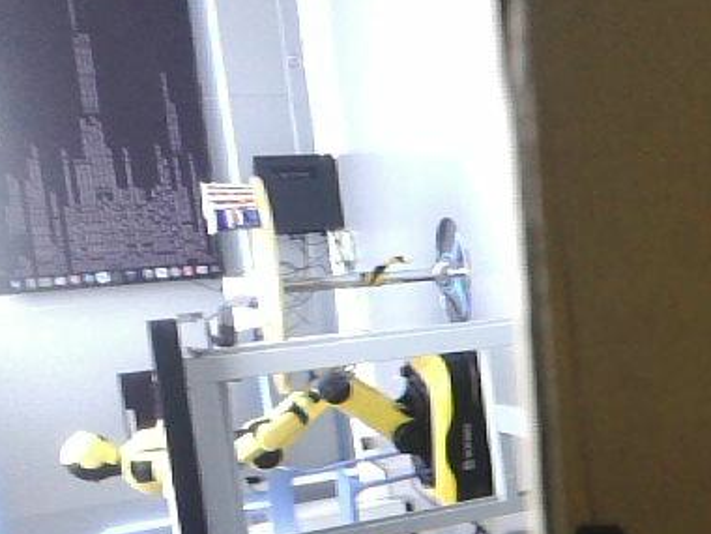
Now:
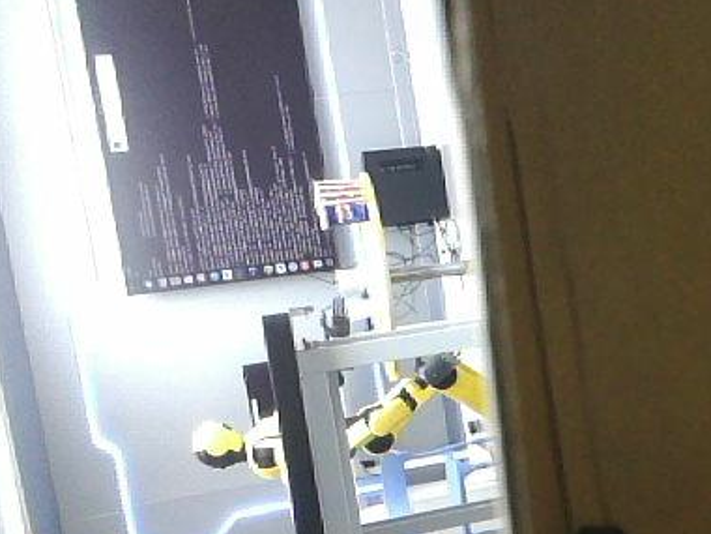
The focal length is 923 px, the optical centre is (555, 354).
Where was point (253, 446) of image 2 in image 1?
[130, 459]
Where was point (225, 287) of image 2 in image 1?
[100, 290]
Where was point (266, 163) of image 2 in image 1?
[149, 163]
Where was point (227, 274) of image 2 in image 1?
[102, 277]
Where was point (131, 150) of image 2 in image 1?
[0, 141]
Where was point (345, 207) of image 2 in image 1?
[235, 211]
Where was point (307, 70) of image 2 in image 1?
[197, 68]
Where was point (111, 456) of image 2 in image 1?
out of view
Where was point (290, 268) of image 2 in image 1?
[172, 274]
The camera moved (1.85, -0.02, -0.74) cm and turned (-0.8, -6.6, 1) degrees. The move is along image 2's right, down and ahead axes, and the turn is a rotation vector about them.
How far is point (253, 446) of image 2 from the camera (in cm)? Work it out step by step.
In image 1: (130, 459)
Lens distortion: small
Corrected for the turn = (130, 459) rotated by (0.8, 6.6, -1) degrees = (255, 448)
Shift in x = 255 - 253 = 2 px, too small to triangulate
Depth by eye ~ 308.1 cm
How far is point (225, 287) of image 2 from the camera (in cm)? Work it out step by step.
In image 1: (100, 290)
Lens distortion: small
Corrected for the turn = (100, 290) rotated by (0.8, 6.6, -1) degrees = (224, 287)
Shift in x = 224 - 225 = -1 px, too small to triangulate
Depth by eye ~ 444.7 cm
